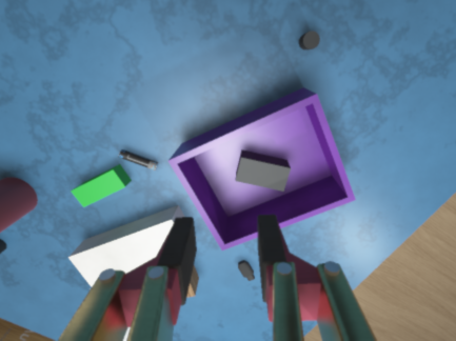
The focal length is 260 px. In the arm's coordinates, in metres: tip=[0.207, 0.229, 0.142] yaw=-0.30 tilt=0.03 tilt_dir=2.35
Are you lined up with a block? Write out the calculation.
Block: at (262, 171)
Spot straight below the gripper: (238, 127)
Error right in the image: about 0.026 m
Error up in the image: about -0.042 m
Image right, in the arm's axes = (cos(yaw), sin(yaw)) = (cos(-0.30), sin(-0.30)) = (0.955, -0.296)
Image up, in the arm's axes = (-sin(yaw), cos(yaw)) = (0.296, 0.955)
Move = error right * image right + error up * image up = 0.026 * (0.955, -0.296) + (-0.042) * (0.296, 0.955) = (0.012, -0.048) m
New position = tip + move = (0.207, 0.229) + (0.012, -0.048) = (0.219, 0.181) m
Length of the move = sqrt(0.012^2 + (-0.048)^2) = 0.049 m
Lined up (within 0.02 m)? 0.049 >= 0.02, so no
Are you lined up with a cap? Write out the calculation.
Cap: at (309, 40)
Spot straight below the gripper: (238, 127)
Error right in the image: about 0.070 m
Error up in the image: about 0.089 m
Image right, in the arm's axes = (cos(yaw), sin(yaw)) = (cos(-0.30), sin(-0.30)) = (0.955, -0.296)
Image up, in the arm's axes = (-sin(yaw), cos(yaw)) = (0.296, 0.955)
Move = error right * image right + error up * image up = 0.070 * (0.955, -0.296) + 0.089 * (0.296, 0.955) = (0.093, 0.064) m
New position = tip + move = (0.207, 0.229) + (0.093, 0.064) = (0.300, 0.293) m
Length of the move = sqrt(0.093^2 + 0.064^2) = 0.113 m
Lined up (within 0.02 m)? 0.113 >= 0.02, so no
